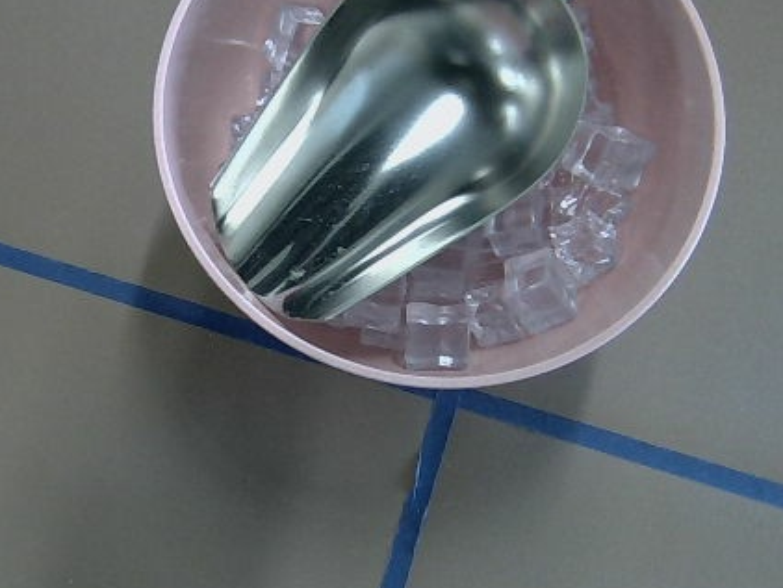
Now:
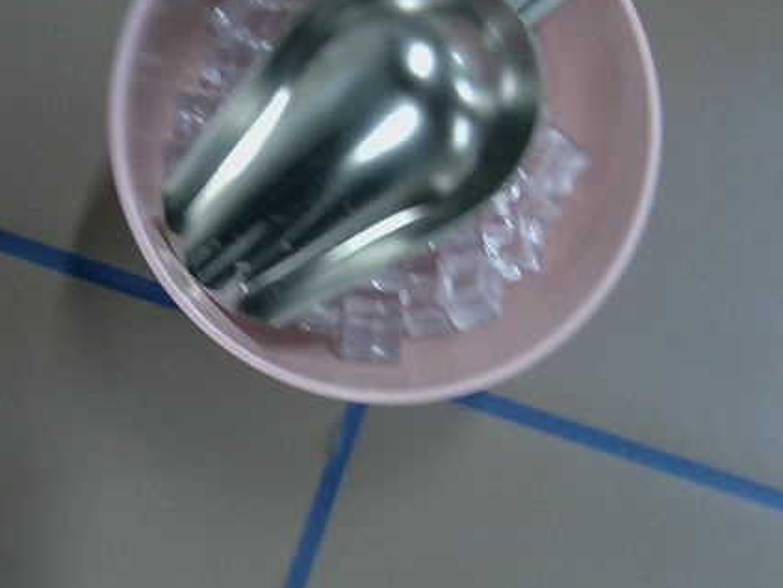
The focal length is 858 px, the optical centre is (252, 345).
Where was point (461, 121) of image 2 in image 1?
[507, 106]
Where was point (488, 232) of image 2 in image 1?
[556, 231]
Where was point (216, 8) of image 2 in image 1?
[265, 41]
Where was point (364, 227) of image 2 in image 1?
[414, 217]
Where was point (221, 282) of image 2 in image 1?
[272, 289]
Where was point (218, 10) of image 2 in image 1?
[267, 42]
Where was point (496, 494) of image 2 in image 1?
[602, 536]
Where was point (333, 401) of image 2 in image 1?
[409, 433]
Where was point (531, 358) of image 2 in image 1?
[604, 338]
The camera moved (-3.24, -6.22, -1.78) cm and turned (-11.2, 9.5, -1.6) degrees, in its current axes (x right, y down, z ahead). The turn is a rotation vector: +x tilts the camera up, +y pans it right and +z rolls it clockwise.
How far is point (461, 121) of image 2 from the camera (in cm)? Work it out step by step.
Match in image 1: (507, 106)
Lens distortion: small
Corrected for the turn = (507, 106) rotated by (11.2, -9.5, 1.6) degrees = (380, -69)
Disparity in y = -69 - 121 = -190 px
Pixels from centre = -69 - 345 = -414 px
Depth = (focal length * move down - pixels from centre * move ahead) / disparity = (858 * (-6.22) - (-414) * (-1.78)) / (-190) = (-5336.76 - 736.92) / (-190) = -6073.68 / (-190) = 32.0 cm
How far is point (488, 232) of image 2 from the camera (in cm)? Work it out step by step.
Match in image 1: (556, 231)
Lens distortion: small
Corrected for the turn = (556, 231) rotated by (11.2, -9.5, 1.6) degrees = (418, 69)
Disparity in y = 69 - 232 = -163 px
Pixels from centre = 69 - 345 = -276 px
Depth = (focal length * move down - pixels from centre * move ahead) / disparity = (858 * (-6.22) - (-276) * (-1.78)) / (-163) = (-5336.76 - 491.28) / (-163) = -5828.04 / (-163) = 35.8 cm
